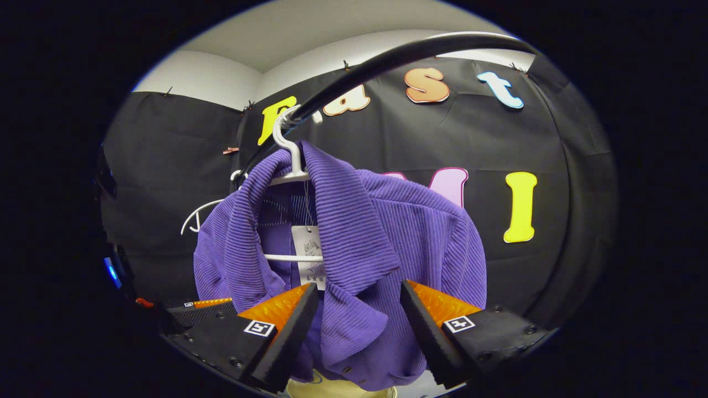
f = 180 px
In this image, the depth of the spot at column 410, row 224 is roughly 154 mm.
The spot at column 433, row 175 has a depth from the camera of 547 mm.
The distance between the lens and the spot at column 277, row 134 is 176 mm.
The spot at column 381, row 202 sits 157 mm from the camera.
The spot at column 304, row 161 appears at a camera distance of 178 mm.
